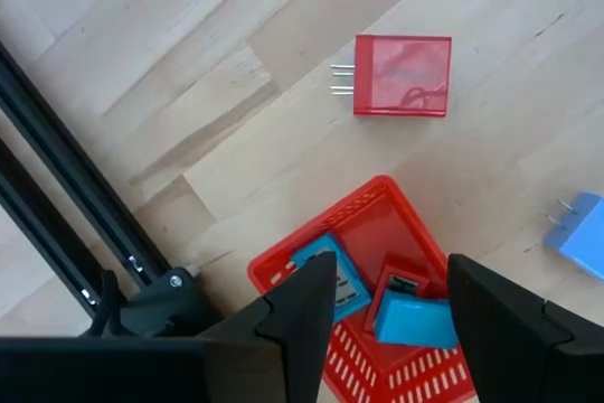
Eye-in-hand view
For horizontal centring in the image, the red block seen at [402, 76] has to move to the left.
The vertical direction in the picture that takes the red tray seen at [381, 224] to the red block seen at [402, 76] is up.
